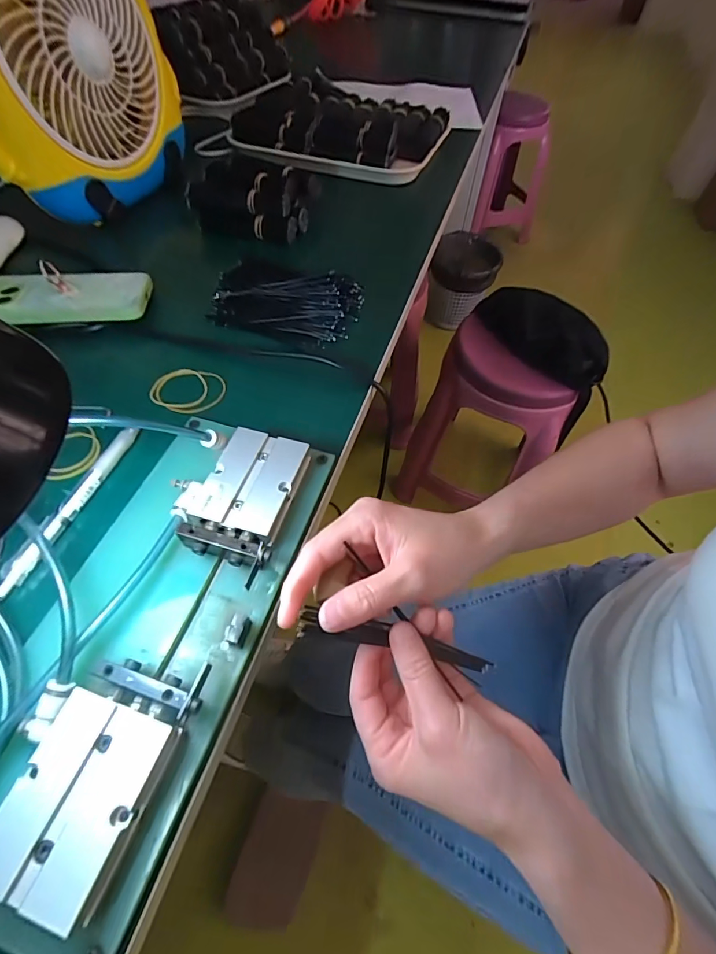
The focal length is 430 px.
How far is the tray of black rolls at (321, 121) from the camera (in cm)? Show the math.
Endpoints: (196, 150), (448, 113)
Physical span ≈ 38.4 cm
Apparent span = √((448 − 196)² + (150 − 113)²) = 255 px
Depth = focal length × physical span / apparent span = 430 × 38.4 / 255 = 64.8 cm
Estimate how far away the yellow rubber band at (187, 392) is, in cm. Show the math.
Endpoints: (151, 386), (225, 397)
Physical span ≈ 6.3 cm
Apparent span = √((225 − 151)² + (397 − 386)²) = 75 px
Depth = focal length × physical span / apparent span = 430 × 6.3 / 75 = 36.1 cm
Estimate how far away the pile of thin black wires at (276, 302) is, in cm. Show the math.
Endpoints: (216, 288), (360, 312)
Physical span ≈ 14.3 cm
Apparent span = √((360 − 216)² + (312 − 288)²) = 146 px
Depth = focal length × physical span / apparent span = 430 × 14.3 / 146 = 42.1 cm
